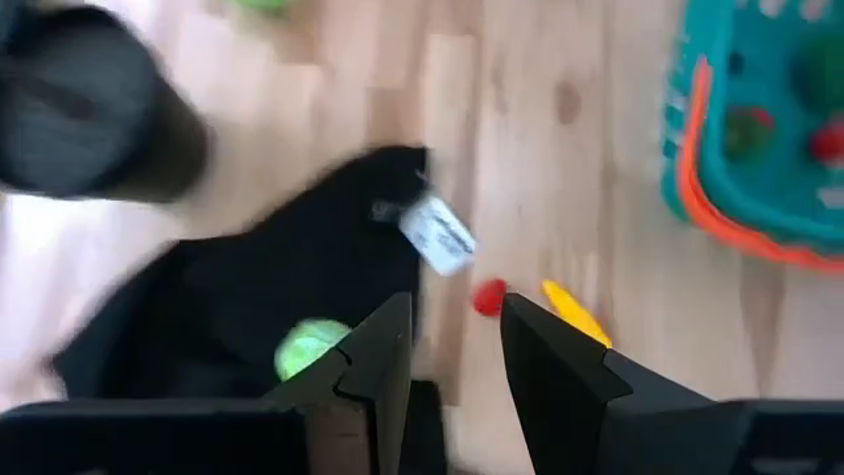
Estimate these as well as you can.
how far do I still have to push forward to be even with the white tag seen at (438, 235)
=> Roughly 196 millimetres ahead of the tips.
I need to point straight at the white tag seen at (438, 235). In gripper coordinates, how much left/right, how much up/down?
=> Move the gripper 1 millimetre left and 46 millimetres down.
